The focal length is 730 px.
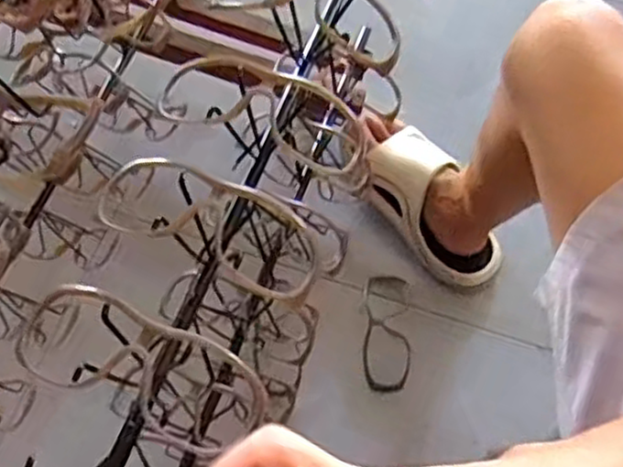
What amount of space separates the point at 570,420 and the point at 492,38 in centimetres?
83.6

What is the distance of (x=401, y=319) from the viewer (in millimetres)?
937

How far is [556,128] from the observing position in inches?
20.56

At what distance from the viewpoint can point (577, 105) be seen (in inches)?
20.21

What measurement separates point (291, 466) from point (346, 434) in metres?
0.61

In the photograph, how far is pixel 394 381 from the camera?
2.986 ft

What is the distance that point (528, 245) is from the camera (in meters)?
0.97

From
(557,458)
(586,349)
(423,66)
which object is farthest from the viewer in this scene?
(423,66)

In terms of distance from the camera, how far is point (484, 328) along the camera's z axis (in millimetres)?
959

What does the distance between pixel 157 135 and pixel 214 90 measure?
0.420ft

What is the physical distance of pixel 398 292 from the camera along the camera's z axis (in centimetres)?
96.7

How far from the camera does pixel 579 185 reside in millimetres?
529

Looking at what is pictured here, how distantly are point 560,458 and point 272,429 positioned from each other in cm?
12.5

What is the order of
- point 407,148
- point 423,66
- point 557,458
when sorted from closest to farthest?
point 557,458 < point 407,148 < point 423,66

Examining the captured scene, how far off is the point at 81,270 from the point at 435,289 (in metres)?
0.46

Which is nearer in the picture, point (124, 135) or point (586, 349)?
point (586, 349)

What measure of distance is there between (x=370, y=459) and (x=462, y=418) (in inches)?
4.92

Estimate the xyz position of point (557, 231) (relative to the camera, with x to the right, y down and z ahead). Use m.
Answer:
(0.186, -0.002, 0.558)

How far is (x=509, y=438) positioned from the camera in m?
0.89

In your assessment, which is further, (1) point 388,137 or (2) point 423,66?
(2) point 423,66

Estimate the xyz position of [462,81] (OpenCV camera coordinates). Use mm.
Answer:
(240, -245, 1164)

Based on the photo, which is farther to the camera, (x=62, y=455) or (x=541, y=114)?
(x=62, y=455)

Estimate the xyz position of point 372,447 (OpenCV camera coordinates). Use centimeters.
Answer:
(7.1, 25.1, 87.4)
